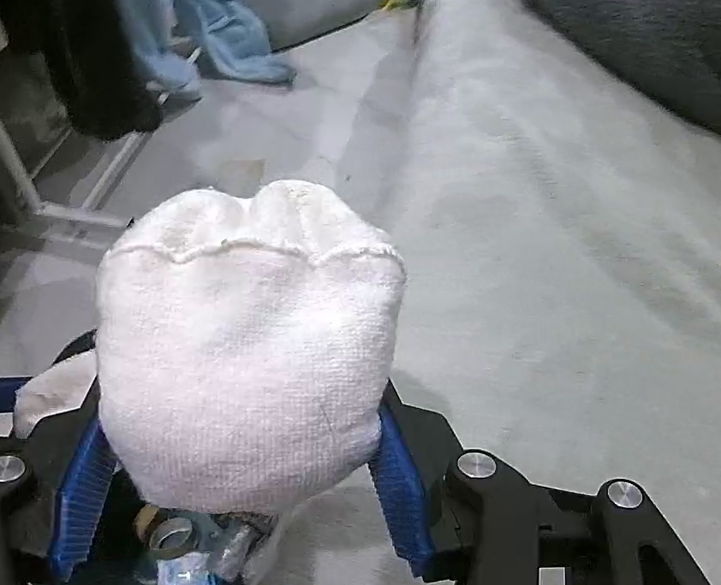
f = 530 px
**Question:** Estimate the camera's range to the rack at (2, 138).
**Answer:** 64 centimeters

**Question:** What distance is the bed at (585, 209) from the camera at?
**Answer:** 27 centimeters

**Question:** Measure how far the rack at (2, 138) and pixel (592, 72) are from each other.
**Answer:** 79 centimeters

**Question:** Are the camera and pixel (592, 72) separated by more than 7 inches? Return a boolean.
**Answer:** True

